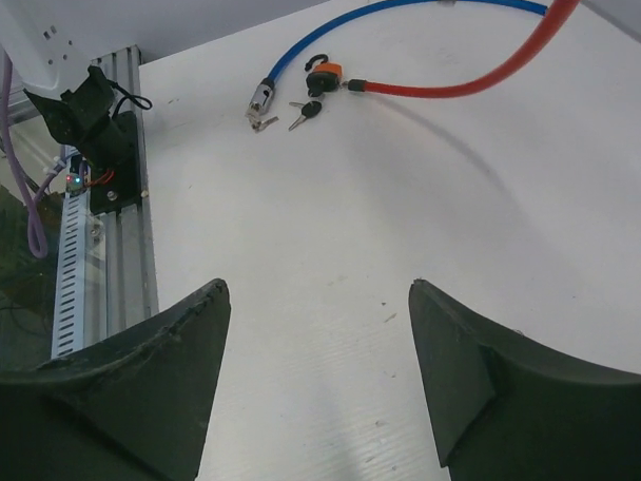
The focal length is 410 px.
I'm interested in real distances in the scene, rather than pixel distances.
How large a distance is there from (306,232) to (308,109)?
8.18 inches

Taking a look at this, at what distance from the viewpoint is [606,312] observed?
371 millimetres

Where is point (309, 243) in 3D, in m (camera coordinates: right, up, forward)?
(-0.013, -0.003, 0.469)

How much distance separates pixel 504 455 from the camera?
75mm

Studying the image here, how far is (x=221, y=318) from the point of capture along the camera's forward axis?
14.0 cm

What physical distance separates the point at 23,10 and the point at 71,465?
496 mm

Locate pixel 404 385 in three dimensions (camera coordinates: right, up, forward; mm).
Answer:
(76, -131, 368)

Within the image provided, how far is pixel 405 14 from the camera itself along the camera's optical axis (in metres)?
0.691

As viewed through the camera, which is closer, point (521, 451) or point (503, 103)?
point (521, 451)

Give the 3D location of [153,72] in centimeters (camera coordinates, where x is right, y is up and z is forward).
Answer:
(-29.6, 29.8, 72.3)

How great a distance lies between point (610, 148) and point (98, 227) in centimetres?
64.3

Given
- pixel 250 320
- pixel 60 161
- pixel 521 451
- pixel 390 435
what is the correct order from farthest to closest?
pixel 60 161 > pixel 250 320 > pixel 390 435 > pixel 521 451

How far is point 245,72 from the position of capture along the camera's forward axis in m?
0.673

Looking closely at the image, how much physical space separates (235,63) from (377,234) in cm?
42.7

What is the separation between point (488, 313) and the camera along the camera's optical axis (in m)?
0.389

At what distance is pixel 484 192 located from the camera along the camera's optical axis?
0.465 meters

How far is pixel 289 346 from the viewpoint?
40.7cm

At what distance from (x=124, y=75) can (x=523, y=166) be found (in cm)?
67.8

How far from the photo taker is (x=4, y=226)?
892mm

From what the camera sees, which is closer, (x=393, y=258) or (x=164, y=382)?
(x=164, y=382)

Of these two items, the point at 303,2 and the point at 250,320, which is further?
the point at 303,2

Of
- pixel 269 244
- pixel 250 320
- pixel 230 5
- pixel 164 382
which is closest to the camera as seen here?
pixel 164 382

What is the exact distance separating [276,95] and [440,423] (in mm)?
588
